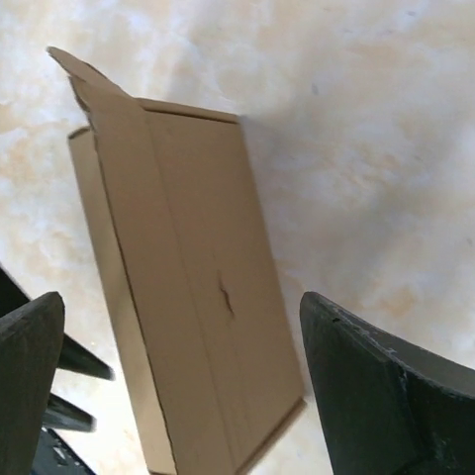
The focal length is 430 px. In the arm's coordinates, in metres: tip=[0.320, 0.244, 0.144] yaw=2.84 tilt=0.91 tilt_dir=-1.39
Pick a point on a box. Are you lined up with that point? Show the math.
Box: at (170, 203)
Spot straight below the gripper: (294, 257)
Gap right in the picture ~ -0.031 m
Gap up in the picture ~ 0.033 m
Picture right, in the arm's axes = (cos(yaw), sin(yaw)) = (cos(2.84), sin(2.84)) = (-0.955, 0.297)
Picture up, in the arm's axes = (-sin(yaw), cos(yaw)) = (-0.297, -0.955)
Move = gap right * picture right + gap up * picture up = -0.031 * (-0.955, 0.297) + 0.033 * (-0.297, -0.955) = (0.020, -0.041) m
Target = tip + move = (0.320, 0.244) + (0.020, -0.041) = (0.340, 0.203) m
Length of the move = sqrt(0.020**2 + (-0.041)**2) = 0.046 m
Lined up (within 0.02 m)? 0.046 >= 0.02, so no
